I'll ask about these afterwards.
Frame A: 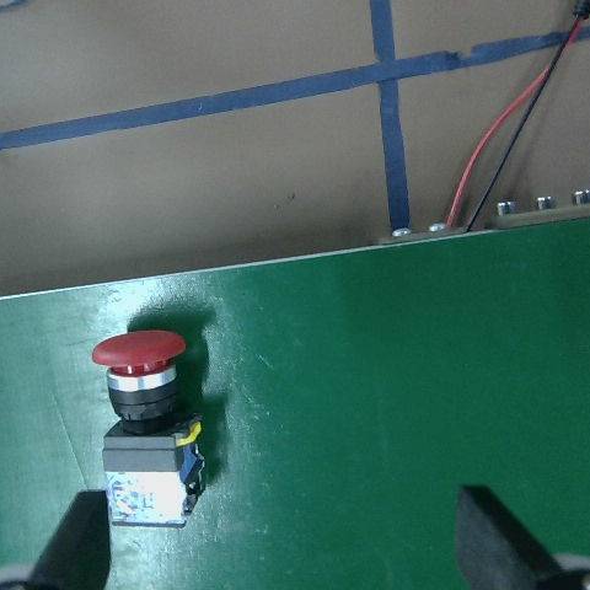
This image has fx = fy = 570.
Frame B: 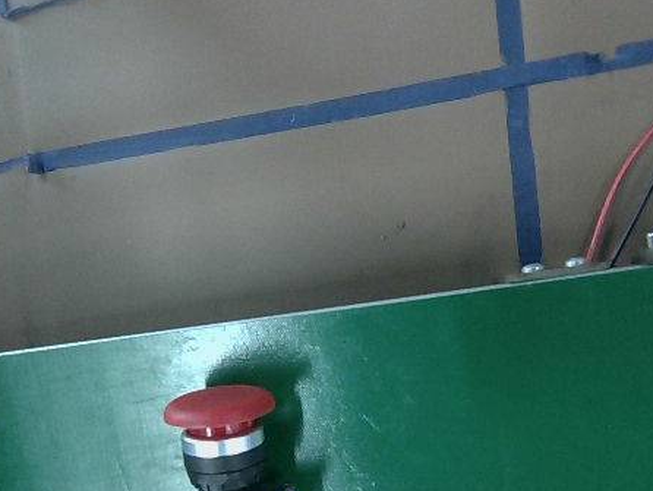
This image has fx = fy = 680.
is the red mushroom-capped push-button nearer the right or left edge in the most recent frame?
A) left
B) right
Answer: A
